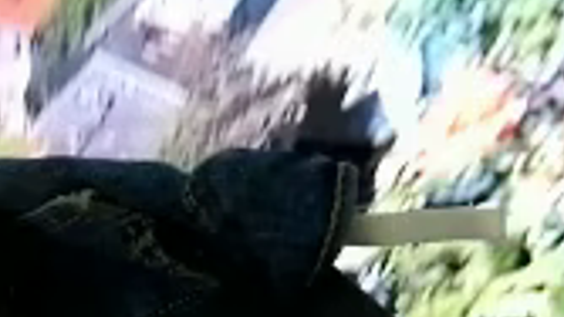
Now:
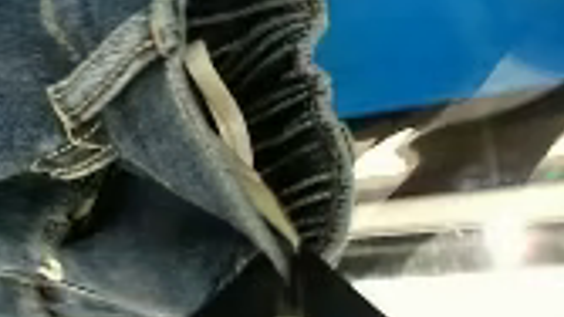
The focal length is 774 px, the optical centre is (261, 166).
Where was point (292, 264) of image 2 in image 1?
on the gripper
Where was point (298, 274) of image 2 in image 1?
on the gripper
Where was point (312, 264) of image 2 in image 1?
on the gripper
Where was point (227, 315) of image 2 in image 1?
on the gripper
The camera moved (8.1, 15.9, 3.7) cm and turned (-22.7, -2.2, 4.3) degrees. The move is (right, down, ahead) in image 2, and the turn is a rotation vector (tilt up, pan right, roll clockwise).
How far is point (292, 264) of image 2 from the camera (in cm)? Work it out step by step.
Same point in image 1: it moves with the camera, so can't triangulate
Estimated depth ~ 15.7 cm
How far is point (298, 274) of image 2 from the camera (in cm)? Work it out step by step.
Same point in image 1: it moves with the camera, so can't triangulate
Estimated depth ~ 15.3 cm
